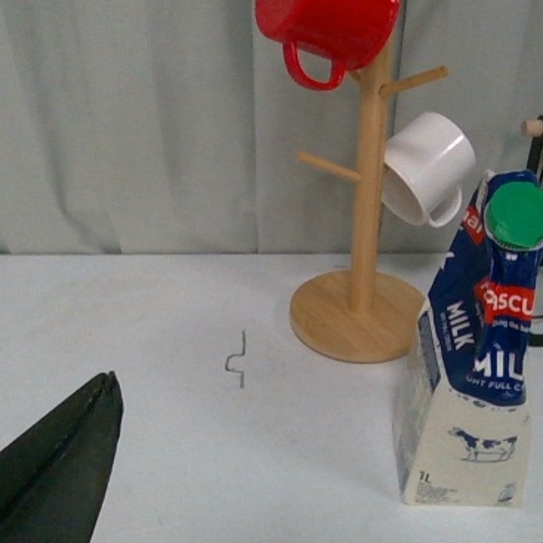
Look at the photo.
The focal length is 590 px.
### How far away along the pointing direction is the cup near x=431, y=156 from the gripper fingertips? No need to be exact.
0.35 meters

### what's the forward distance to the wooden mug tree near x=354, y=315 from the fingertips along the gripper's pointing direction
No need to be exact.
0.34 meters

### How far do I shift left or right to line up with the cup near x=431, y=156? No need to be exact.
right: 0.09 meters

### What distance along the pointing axis separates the jaws from the green cap near x=520, y=212? No need to be exact.
0.17 meters

### Side of the wooden mug tree near x=354, y=315 with respect to the end effector: left or right?
right

